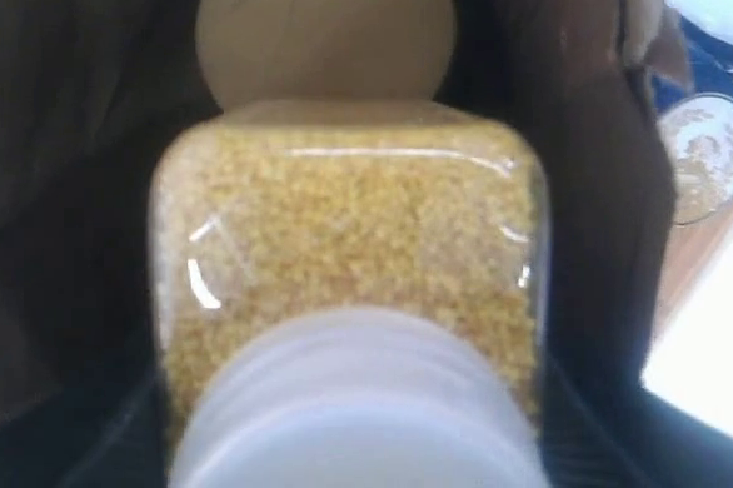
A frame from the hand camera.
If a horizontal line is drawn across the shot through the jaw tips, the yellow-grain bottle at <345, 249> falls above it.
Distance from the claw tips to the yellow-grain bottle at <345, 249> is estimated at 4.8 cm.
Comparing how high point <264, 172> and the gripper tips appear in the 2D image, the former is higher.
